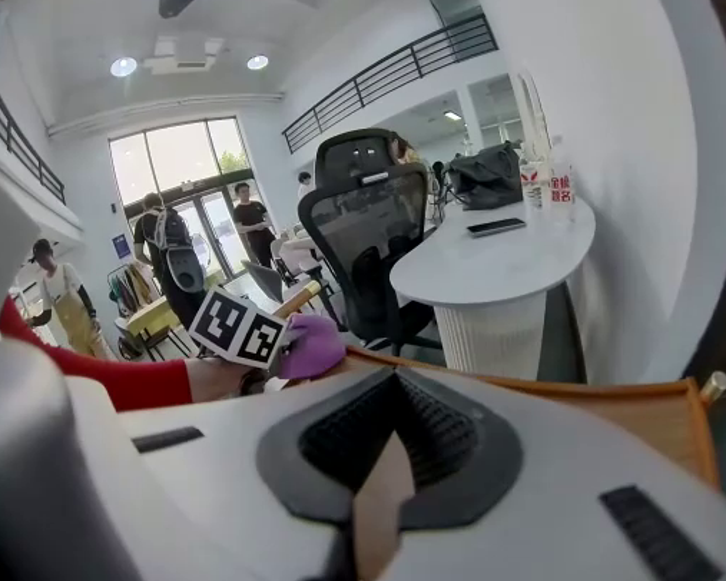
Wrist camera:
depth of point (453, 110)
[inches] Depth: 127.2 in.
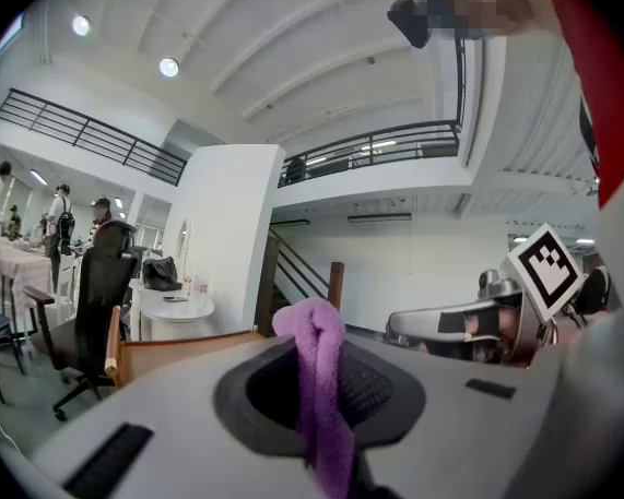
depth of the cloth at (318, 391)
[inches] Depth: 3.1 in.
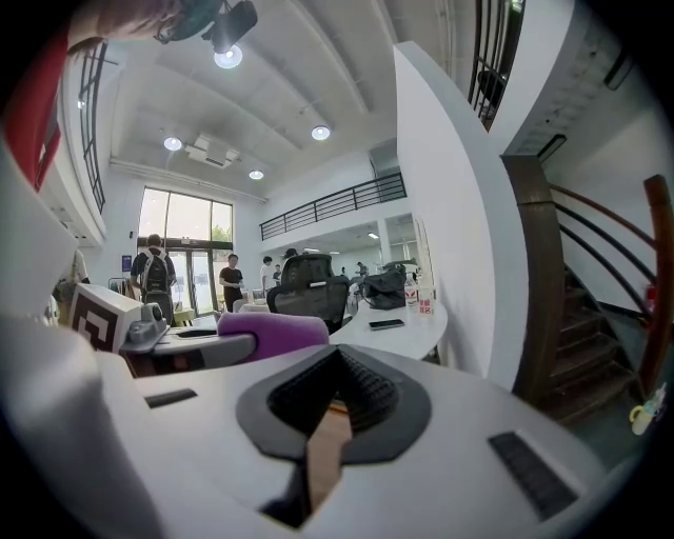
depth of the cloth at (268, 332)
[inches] Depth: 6.2 in.
